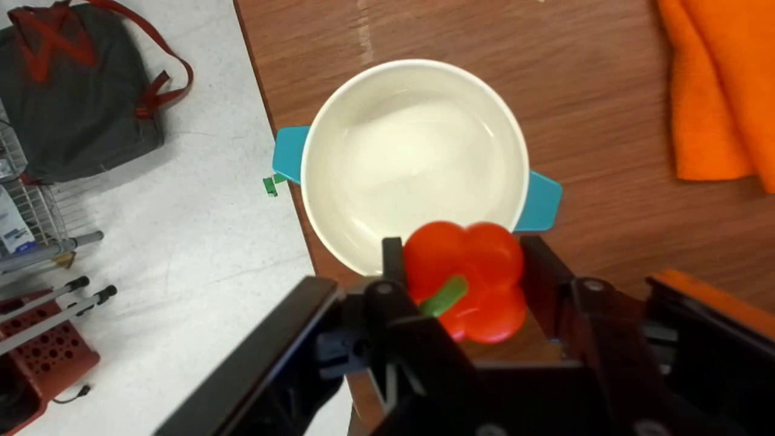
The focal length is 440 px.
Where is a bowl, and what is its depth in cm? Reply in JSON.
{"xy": [412, 145], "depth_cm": 29.2}
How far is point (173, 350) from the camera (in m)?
1.15
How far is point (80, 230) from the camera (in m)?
1.11
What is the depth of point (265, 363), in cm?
9.3
